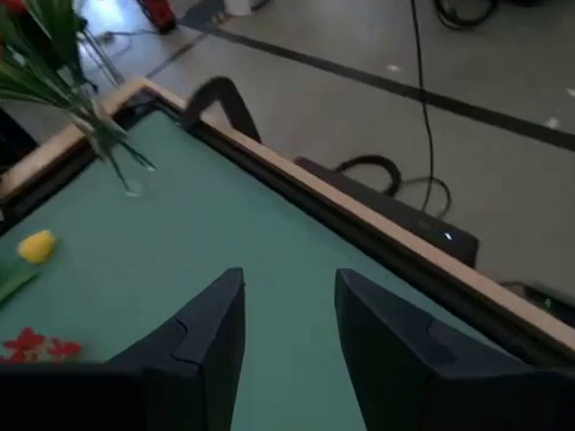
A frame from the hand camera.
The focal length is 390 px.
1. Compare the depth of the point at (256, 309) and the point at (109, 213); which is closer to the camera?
The point at (256, 309).
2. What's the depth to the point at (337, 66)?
Roughly 204 centimetres.
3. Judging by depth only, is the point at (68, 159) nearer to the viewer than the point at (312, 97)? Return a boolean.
True
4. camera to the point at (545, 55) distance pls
Roughly 169 centimetres.
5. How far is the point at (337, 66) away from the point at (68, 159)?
Roughly 172 centimetres.
